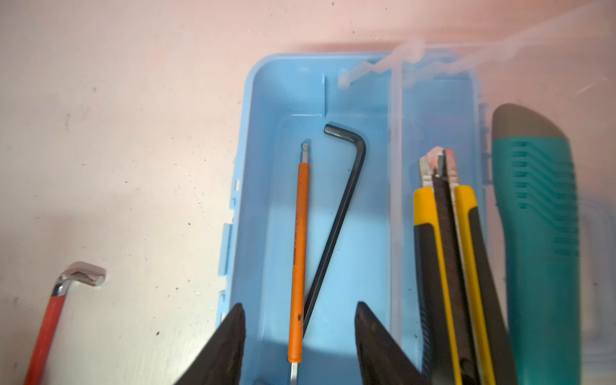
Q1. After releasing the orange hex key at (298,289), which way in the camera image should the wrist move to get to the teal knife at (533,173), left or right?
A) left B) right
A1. B

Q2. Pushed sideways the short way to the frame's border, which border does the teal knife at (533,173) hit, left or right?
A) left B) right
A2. B

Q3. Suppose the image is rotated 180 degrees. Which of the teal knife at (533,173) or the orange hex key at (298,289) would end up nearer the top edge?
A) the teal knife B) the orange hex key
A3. B

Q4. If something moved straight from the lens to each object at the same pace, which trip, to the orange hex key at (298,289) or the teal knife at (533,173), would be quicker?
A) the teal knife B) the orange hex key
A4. A

